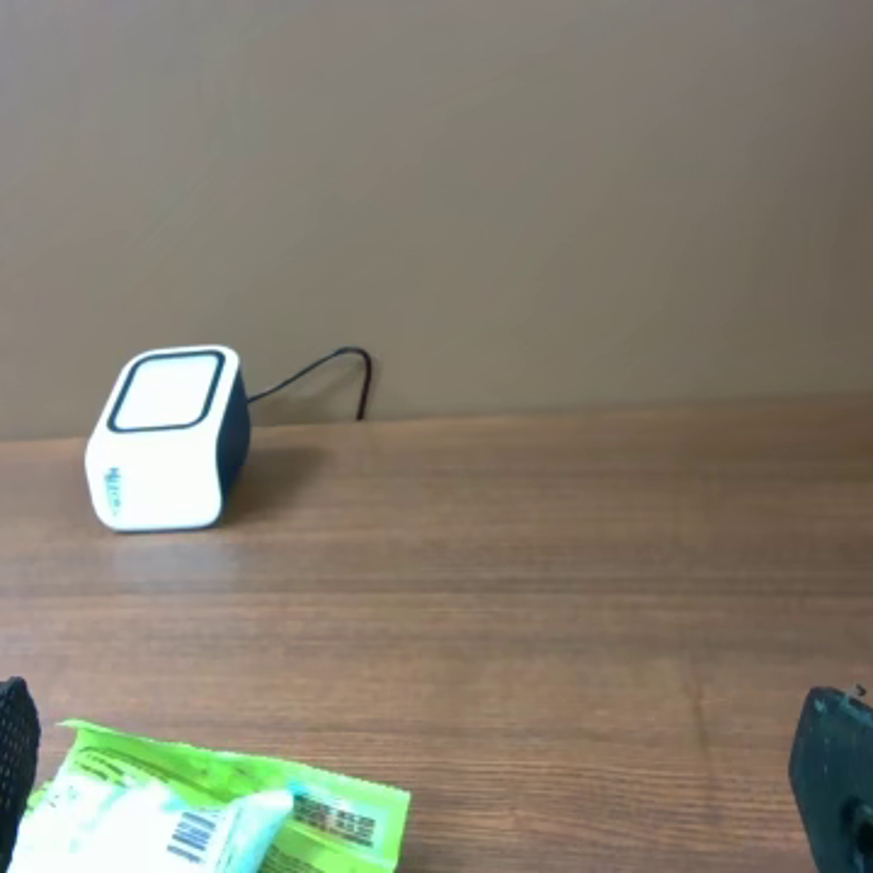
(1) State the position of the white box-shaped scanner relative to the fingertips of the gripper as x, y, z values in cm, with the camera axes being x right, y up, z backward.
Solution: -15.6, 3.5, -40.9
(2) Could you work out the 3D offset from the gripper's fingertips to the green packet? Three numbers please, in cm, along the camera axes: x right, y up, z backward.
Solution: -2.6, -10.2, -17.0
